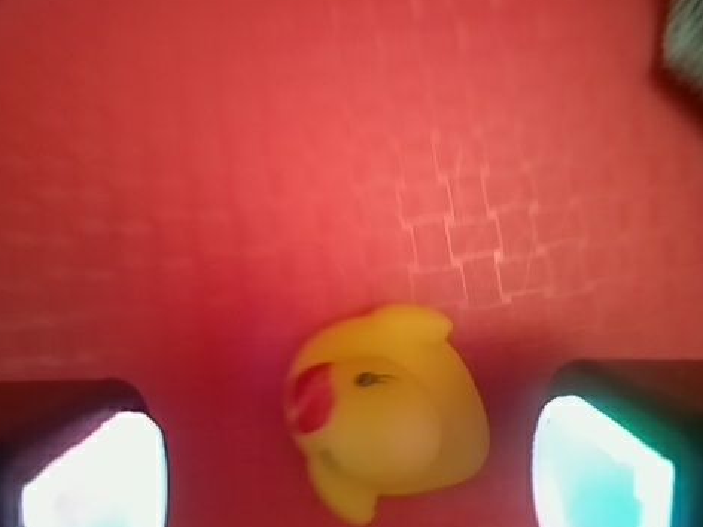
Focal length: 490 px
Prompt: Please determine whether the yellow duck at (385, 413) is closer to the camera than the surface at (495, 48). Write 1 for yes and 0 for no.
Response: 1

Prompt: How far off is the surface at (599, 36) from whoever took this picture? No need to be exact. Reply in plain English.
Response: Approximately 102 mm.

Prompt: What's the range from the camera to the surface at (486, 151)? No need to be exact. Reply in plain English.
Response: Depth: 101 mm.

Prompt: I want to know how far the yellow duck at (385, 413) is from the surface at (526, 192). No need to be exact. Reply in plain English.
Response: Somewhere around 53 mm.

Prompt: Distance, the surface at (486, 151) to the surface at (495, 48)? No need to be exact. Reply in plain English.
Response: Roughly 22 mm in a straight line.

